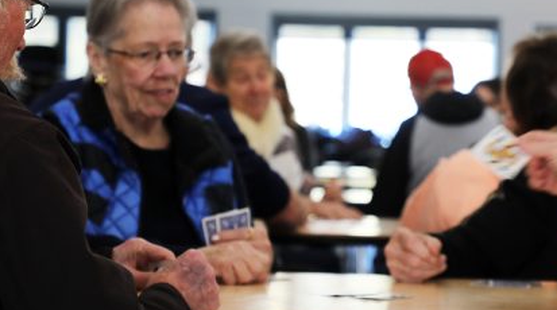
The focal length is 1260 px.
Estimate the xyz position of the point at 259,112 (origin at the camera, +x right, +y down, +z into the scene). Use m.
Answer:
(-0.08, -0.18, 5.47)

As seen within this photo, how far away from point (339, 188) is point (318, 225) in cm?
126

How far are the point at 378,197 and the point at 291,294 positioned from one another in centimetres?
316

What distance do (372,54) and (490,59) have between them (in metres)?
1.35

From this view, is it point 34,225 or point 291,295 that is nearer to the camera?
point 34,225

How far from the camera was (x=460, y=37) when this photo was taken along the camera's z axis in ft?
47.0

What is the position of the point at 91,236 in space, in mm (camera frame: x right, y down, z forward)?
(-394, 172, 2697)

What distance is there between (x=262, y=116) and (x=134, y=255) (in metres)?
3.21

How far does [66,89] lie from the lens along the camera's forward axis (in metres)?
3.47

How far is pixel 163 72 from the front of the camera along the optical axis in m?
2.94

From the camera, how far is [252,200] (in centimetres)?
381

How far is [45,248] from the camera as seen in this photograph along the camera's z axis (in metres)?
1.54

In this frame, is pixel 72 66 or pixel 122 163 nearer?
pixel 122 163

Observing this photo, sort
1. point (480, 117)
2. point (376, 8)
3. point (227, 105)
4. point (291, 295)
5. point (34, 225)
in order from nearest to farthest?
1. point (34, 225)
2. point (291, 295)
3. point (227, 105)
4. point (480, 117)
5. point (376, 8)

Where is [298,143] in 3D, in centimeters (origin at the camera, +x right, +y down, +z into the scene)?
(11, -6, 702)

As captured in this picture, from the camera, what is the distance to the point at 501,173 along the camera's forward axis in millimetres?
2486

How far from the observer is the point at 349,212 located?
16.1ft

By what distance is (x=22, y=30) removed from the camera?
183cm

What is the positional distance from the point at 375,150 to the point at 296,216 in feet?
27.7

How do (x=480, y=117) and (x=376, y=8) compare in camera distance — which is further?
(x=376, y=8)

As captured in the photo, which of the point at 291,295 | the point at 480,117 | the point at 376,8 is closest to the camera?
the point at 291,295

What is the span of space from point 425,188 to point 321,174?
552 centimetres

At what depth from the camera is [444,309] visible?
2.30 m
